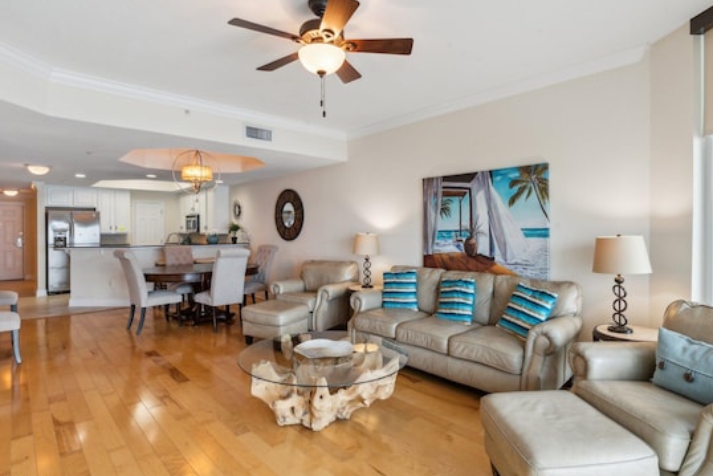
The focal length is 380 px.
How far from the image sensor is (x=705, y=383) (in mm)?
1751

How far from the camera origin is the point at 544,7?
2275mm

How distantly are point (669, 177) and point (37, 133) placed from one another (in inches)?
211

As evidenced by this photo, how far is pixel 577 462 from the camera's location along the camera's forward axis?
149 centimetres

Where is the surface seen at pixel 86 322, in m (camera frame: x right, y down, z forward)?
(-3.63, 1.13, 5.24)

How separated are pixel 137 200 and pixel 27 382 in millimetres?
6783

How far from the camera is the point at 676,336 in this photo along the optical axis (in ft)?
6.40

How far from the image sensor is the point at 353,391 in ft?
8.46

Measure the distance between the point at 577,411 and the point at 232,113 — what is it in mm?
4002

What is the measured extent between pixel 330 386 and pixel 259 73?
8.38ft

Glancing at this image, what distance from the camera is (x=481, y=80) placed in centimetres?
342

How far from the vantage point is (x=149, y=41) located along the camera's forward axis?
2655 mm

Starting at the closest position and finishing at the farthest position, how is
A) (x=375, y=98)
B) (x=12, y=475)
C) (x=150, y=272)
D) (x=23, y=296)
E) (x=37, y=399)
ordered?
(x=12, y=475) → (x=37, y=399) → (x=375, y=98) → (x=150, y=272) → (x=23, y=296)

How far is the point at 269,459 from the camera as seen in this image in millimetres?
2180

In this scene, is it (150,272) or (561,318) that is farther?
(150,272)

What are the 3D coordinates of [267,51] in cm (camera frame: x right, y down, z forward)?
(-66, -139, 282)

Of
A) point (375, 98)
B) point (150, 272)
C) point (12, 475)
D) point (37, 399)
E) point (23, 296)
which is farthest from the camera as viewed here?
point (23, 296)

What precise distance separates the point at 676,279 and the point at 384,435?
2266 mm

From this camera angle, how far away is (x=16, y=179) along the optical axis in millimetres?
6896

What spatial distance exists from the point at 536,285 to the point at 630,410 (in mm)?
1518

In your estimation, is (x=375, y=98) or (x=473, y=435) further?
(x=375, y=98)

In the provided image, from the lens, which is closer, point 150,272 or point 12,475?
point 12,475

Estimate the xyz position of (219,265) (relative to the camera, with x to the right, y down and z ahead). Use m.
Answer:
(-1.65, 0.33, 4.66)
